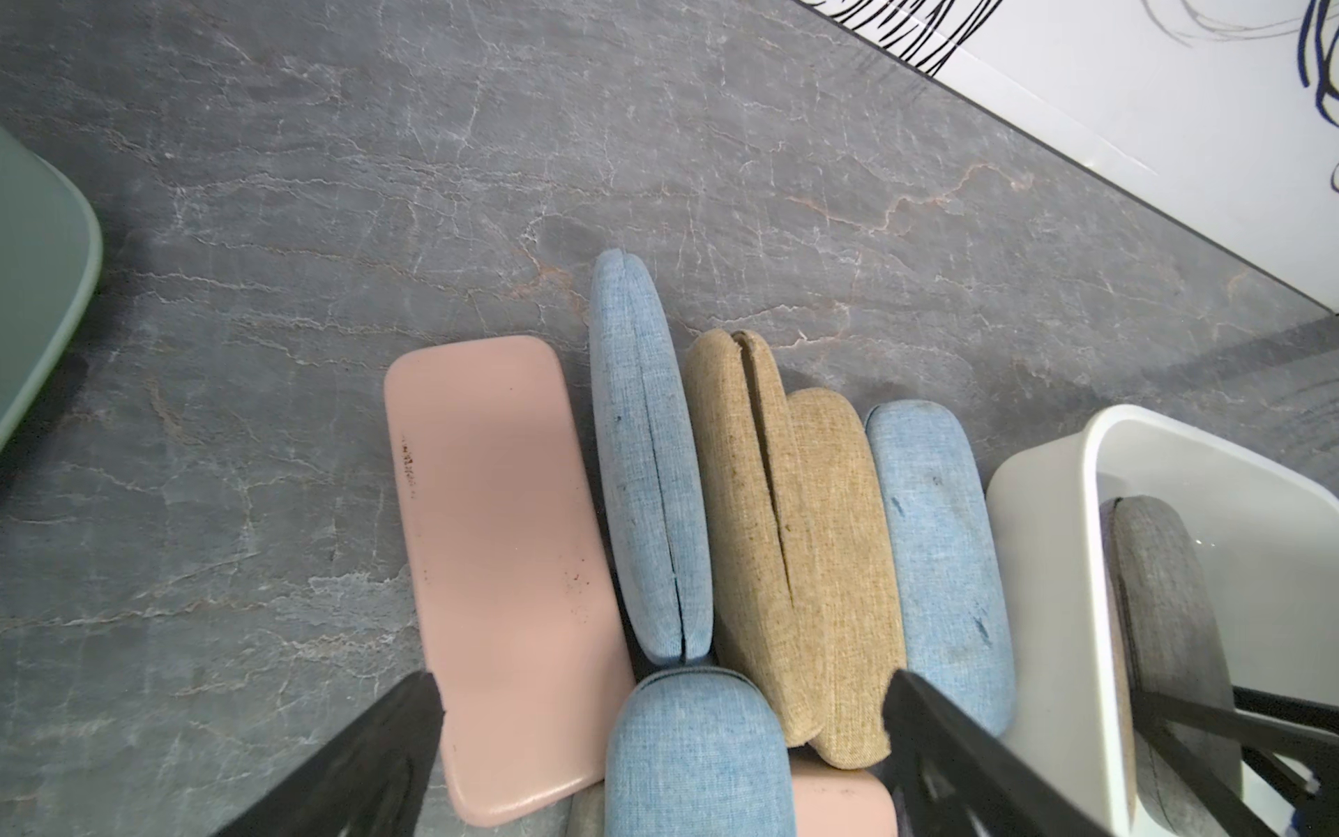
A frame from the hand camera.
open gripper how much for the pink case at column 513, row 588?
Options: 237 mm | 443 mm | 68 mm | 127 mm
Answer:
68 mm
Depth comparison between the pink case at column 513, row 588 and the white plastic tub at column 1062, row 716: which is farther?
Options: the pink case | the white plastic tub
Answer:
the white plastic tub
